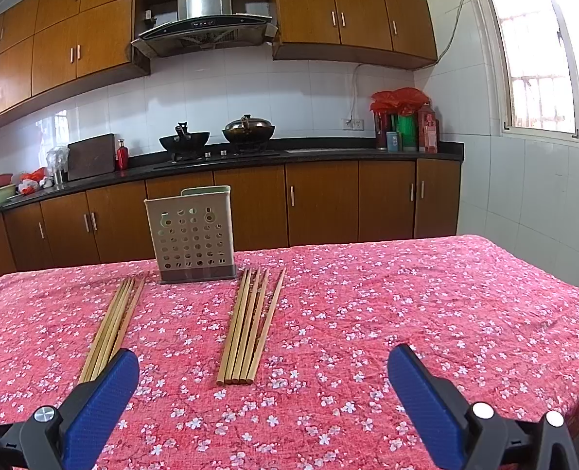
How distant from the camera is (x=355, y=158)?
1619 millimetres

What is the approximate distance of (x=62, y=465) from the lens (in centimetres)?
3.7

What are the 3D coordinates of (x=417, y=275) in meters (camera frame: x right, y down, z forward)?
(0.218, 0.064, 0.472)

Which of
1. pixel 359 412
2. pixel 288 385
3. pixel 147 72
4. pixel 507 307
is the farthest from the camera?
pixel 147 72

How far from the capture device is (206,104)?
1930 millimetres

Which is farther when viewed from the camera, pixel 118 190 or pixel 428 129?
pixel 428 129

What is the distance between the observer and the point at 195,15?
1.454 metres

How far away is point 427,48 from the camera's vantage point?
1669mm

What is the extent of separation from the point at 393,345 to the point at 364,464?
5.91 inches

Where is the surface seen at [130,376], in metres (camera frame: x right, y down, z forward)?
(-0.061, 0.054, 0.094)

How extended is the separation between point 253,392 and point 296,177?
1.433 meters

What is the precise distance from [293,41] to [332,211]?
107.7 centimetres

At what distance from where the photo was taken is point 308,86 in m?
2.001

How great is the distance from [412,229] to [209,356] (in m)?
1.744

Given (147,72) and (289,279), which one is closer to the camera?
(289,279)

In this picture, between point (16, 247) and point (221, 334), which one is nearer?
point (221, 334)

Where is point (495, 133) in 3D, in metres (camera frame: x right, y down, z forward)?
(1.203, -0.618, 1.377)

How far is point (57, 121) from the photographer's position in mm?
1736

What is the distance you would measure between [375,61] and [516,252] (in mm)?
1616

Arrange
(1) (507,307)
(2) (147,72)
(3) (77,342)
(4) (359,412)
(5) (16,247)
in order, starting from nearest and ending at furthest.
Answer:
(4) (359,412) < (3) (77,342) < (1) (507,307) < (5) (16,247) < (2) (147,72)

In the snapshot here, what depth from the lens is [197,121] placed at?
1.951 m

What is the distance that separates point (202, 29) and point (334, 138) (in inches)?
47.14

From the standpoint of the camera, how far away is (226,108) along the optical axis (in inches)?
77.15
